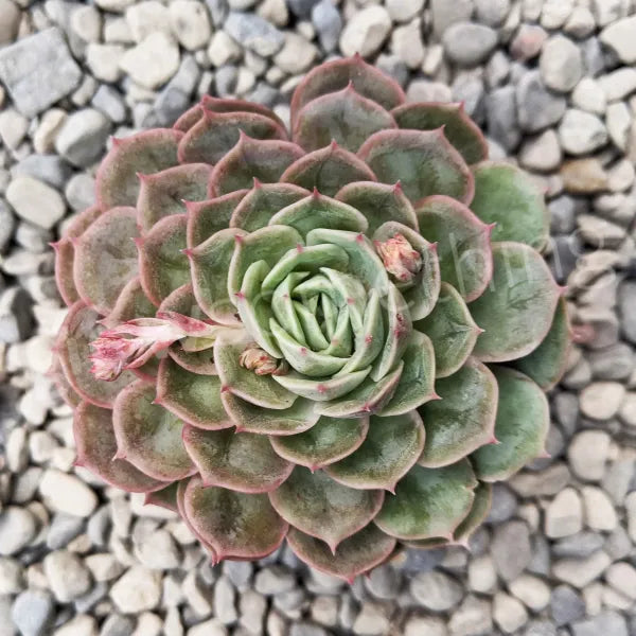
**Question:** Width across the pebble located at (152, 60), please. Answer in a sentence.
**Answer:** I'd estimate 1.5 cm.

**Question:** How wide must the gripper open to fit around the echeveria rosette located at (311, 324)? Tell me briefly.
**Answer:** Around 12.3 cm across.

**Question:** Would the dried bud located at (142, 341) make it through a 2 cm-wide passage? (Y/N)
**Answer:** Y

**Question:** Find the depth of the dried bud located at (142, 341). Answer in a sentence.
**Answer:** Its depth is about 24.1 cm.

**Question:** distance from camera to the pebble located at (152, 60)? Answer in a sentence.
**Answer:** It's 32.4 cm away.

